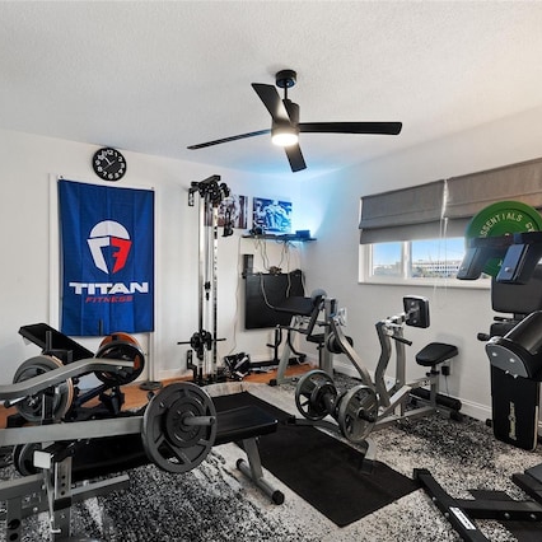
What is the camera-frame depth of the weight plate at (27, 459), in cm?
164.5
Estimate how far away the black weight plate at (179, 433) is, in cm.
132.3
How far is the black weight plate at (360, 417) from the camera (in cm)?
235.5
